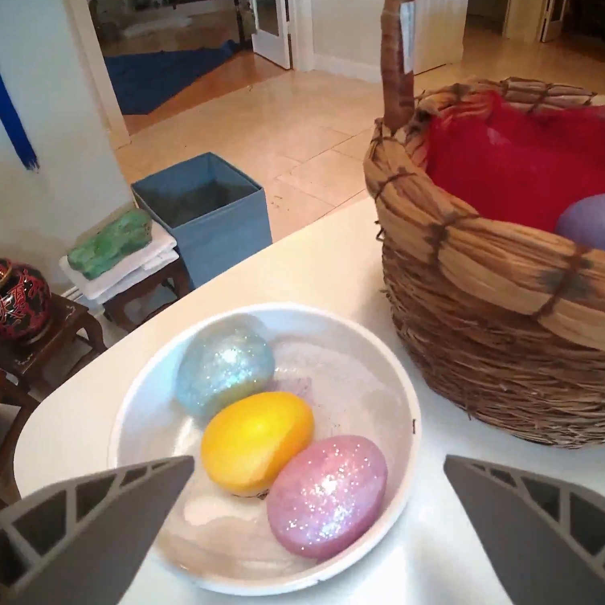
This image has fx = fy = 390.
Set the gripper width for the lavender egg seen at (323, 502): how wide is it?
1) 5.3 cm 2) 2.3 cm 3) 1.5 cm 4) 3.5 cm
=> 1
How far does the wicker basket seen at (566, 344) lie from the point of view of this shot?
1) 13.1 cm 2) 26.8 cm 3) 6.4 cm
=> 1
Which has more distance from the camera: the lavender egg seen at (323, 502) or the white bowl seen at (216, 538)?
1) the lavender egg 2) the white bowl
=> 2
